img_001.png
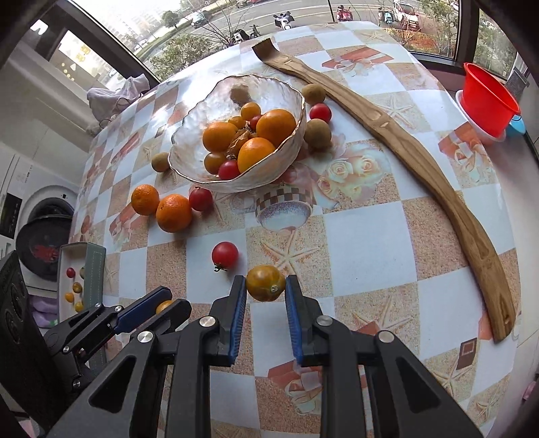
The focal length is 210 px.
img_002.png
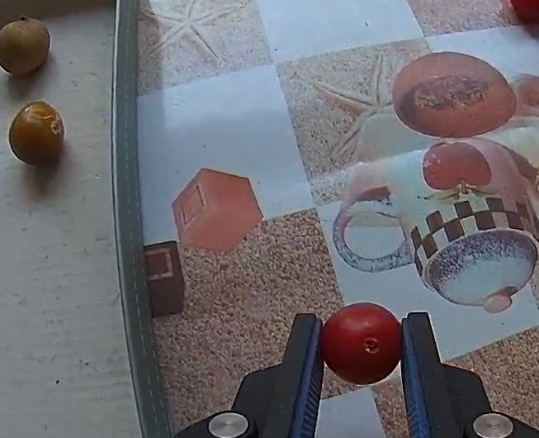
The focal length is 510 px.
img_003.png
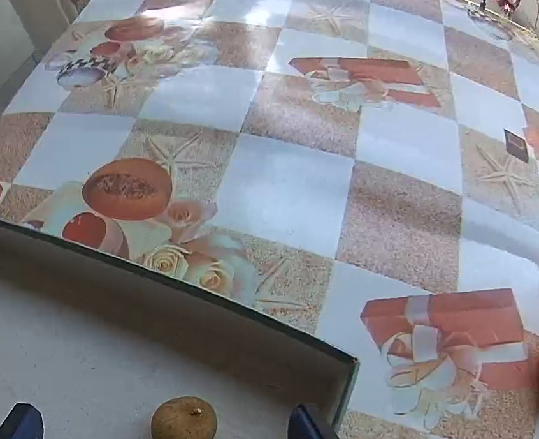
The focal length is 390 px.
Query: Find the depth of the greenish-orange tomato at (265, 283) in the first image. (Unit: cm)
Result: 11.5
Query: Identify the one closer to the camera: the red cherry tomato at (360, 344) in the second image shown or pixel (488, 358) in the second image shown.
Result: red cherry tomato at (360, 344) in the second image shown
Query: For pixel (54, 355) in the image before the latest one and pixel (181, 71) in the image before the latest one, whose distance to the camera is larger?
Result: pixel (181, 71) in the image before the latest one
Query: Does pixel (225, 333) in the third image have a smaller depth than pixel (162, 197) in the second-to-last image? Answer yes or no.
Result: Yes.
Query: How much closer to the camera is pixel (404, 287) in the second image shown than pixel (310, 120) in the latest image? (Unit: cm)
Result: 6.6
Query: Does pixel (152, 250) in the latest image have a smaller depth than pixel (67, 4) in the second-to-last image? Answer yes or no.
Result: Yes.
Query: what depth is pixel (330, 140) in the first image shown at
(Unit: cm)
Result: 16.0
